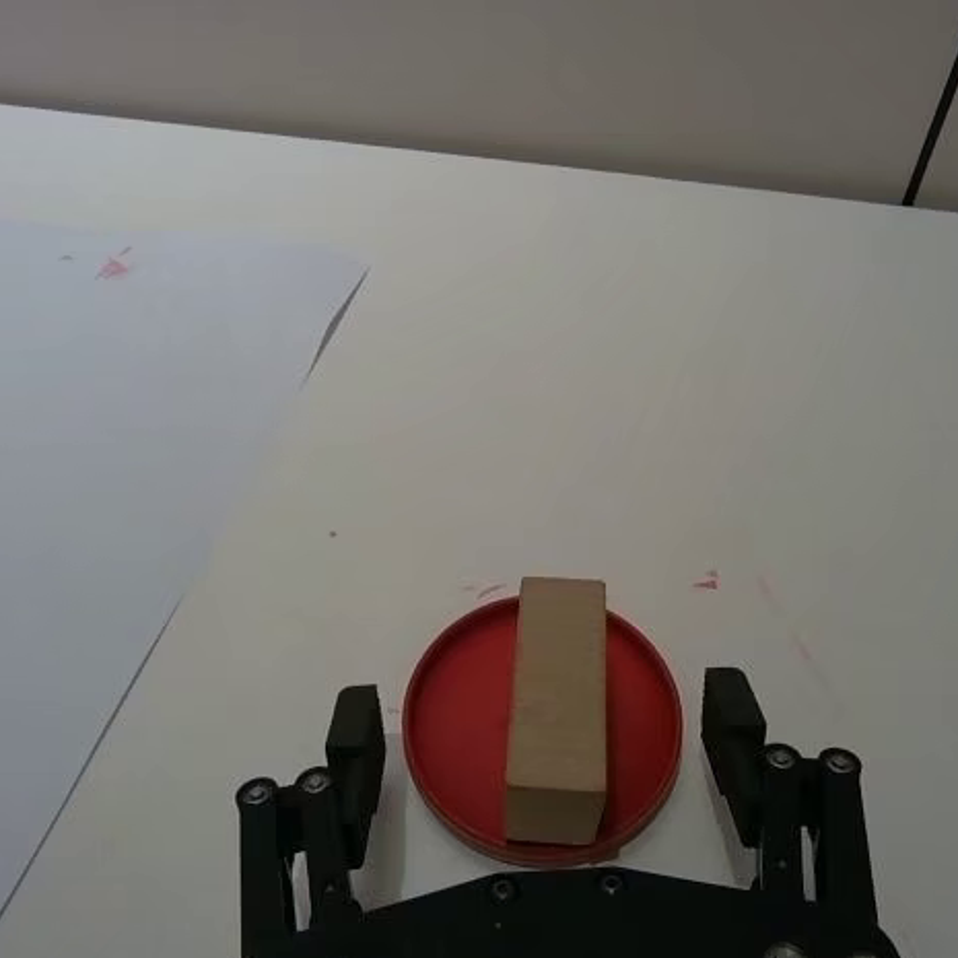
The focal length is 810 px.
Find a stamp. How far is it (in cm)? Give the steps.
Pixel: (557, 701)
Opposite edges: (555, 843), (563, 579)
Span in the image = √((563 - 555)² + (843 - 579)²) = 264 px
Physical span ≈ 5.4 cm
Depth = focal length · physical span / span in the image = 810 · 5.4 / 264 = 16.6 cm
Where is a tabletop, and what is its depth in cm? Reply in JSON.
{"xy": [853, 369], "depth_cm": 28.3}
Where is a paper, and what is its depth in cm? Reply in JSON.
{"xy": [52, 516], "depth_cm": 23.6}
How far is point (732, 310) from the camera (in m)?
0.302
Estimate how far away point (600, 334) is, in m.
0.294
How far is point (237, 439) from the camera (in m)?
0.258
